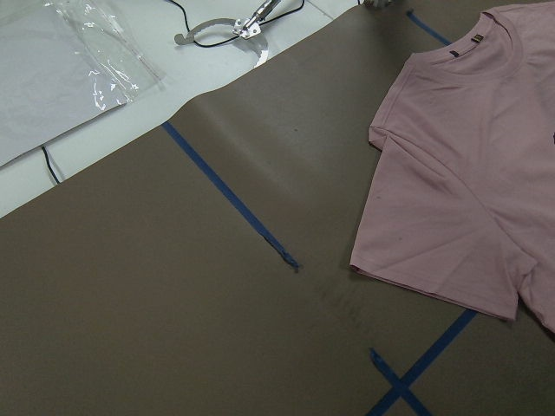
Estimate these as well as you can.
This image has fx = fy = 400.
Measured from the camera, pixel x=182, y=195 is 46.2 cm away.
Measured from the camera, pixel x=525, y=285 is 41.8 cm away.
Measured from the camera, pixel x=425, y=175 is 48.0 cm away.
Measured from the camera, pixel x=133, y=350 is 38.4 cm away.
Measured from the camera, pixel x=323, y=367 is 38.1 cm away.
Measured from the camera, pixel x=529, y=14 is 61.8 cm away.
